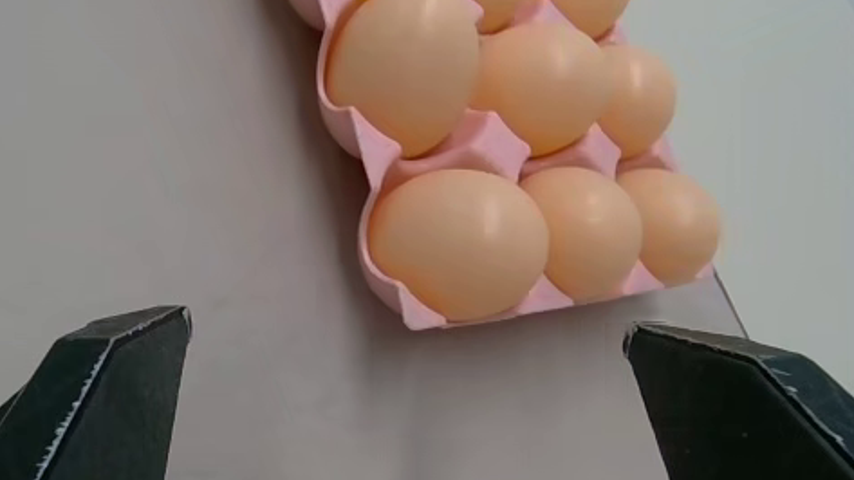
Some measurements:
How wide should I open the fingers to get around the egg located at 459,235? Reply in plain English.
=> About 42 millimetres.
